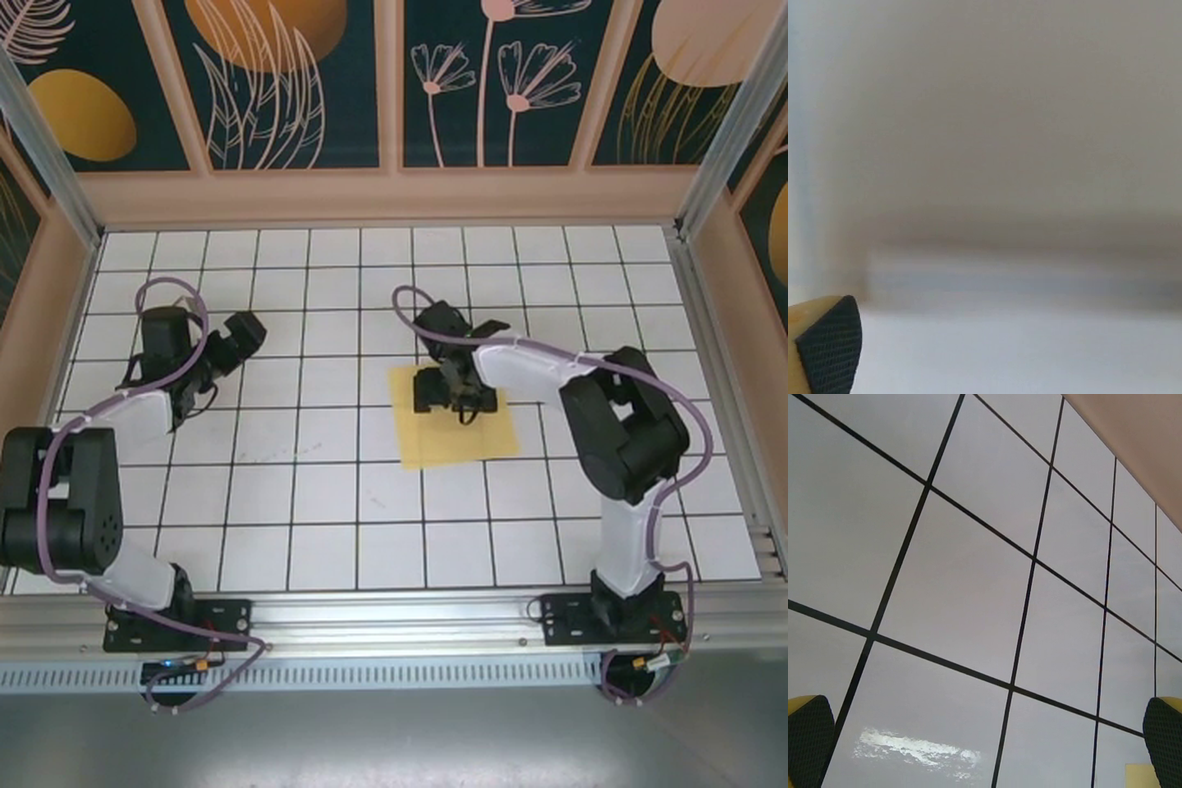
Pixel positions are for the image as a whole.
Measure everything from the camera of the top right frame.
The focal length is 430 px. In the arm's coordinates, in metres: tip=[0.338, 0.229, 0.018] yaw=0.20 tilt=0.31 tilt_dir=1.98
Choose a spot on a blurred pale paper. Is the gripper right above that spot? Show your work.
Blurred pale paper: pixel (1026, 360)
Spot straight below the gripper: (1028, 295)
Gap right in the image ≈ -0.001 m
Gap up in the image ≈ -0.018 m
Image right, in the arm's axes = (cos(yaw), sin(yaw)) = (cos(0.20), sin(0.20)) = (0.980, 0.199)
Image up, in the arm's axes = (-sin(yaw), cos(yaw)) = (-0.199, 0.980)
Move = gap right × image right + gap up × image up = -0.001 × (0.980, 0.199) + (-0.018) × (-0.199, 0.980) = (0.003, -0.018) m
Goal = tip + move = (0.338, 0.229) + (0.003, -0.018) = (0.341, 0.211) m
Length of the move = √(0.003² + (-0.018)²) = 0.018 m
Lined up (within 0.02 m)? 0.018 < 0.02, so yes
